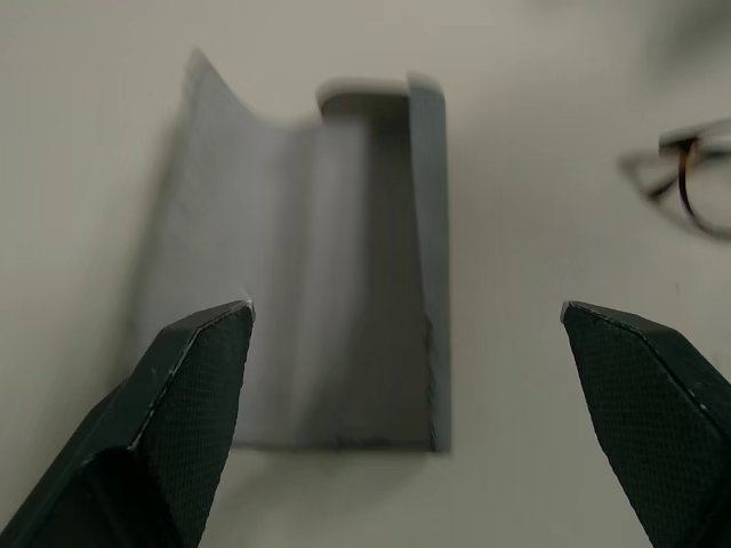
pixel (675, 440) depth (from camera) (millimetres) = 65
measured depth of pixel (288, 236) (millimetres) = 201
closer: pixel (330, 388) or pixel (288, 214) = pixel (330, 388)
